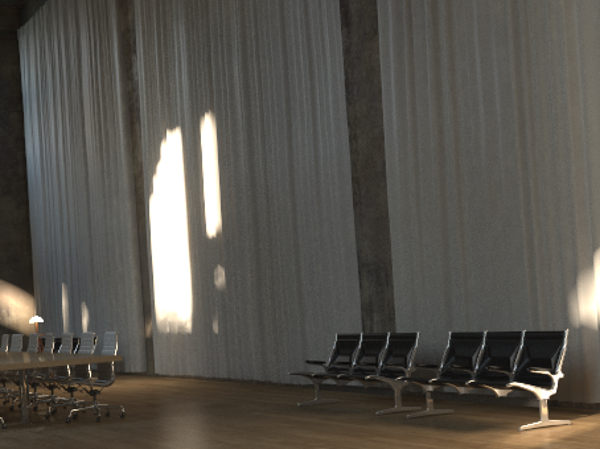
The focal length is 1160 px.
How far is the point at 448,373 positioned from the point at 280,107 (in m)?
6.33

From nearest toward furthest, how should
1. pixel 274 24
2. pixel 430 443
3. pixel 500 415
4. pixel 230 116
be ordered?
pixel 430 443, pixel 500 415, pixel 274 24, pixel 230 116

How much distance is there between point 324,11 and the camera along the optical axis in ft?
50.9

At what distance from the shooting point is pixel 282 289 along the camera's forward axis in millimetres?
16799

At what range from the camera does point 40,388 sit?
20441 mm

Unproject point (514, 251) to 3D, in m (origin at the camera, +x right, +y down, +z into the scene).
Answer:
(2.22, 0.29, 12.02)

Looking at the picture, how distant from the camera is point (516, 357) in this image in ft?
35.2

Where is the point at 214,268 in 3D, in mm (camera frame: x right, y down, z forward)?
(-1394, 731, 18966)

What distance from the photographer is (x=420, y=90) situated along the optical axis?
13.5 metres

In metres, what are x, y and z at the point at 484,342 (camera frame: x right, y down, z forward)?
(1.79, 1.15, 11.24)

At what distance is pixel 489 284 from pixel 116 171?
12461 mm

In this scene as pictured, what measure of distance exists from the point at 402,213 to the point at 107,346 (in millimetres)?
3850

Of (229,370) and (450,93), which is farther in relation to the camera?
(229,370)

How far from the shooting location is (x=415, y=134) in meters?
13.6

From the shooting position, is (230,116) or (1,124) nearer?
(230,116)

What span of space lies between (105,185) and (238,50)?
7.12m

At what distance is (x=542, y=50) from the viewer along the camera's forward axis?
1159 centimetres

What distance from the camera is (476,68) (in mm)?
12554

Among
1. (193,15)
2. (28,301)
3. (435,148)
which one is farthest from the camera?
(28,301)

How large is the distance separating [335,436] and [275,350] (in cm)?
674

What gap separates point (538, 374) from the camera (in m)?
10.3

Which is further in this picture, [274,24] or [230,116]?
[230,116]

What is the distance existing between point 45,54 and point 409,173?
16.0 m
